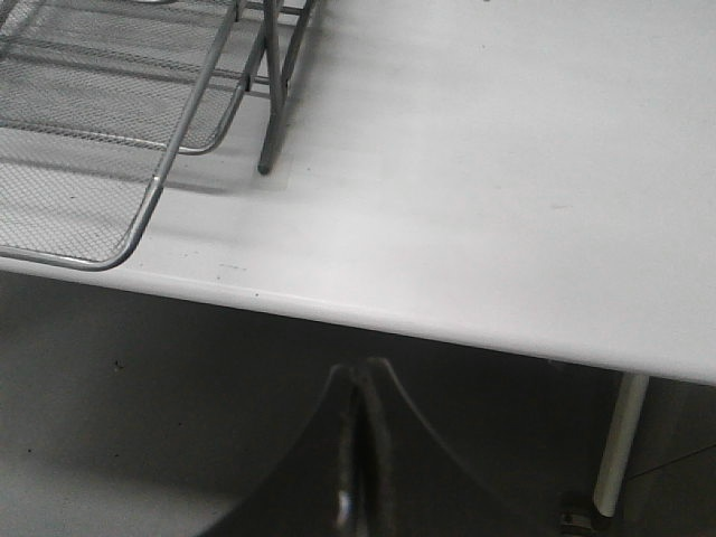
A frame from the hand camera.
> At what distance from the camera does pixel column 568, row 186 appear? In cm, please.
That's 46.3 centimetres.
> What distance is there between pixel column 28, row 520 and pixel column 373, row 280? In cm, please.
Roughly 103.0 centimetres.
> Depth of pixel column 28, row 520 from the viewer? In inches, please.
Maybe 41.7 inches.
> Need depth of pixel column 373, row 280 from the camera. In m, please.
The depth is 0.411 metres.
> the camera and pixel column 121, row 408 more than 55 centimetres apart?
yep
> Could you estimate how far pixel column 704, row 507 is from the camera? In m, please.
It's 0.821 metres away.
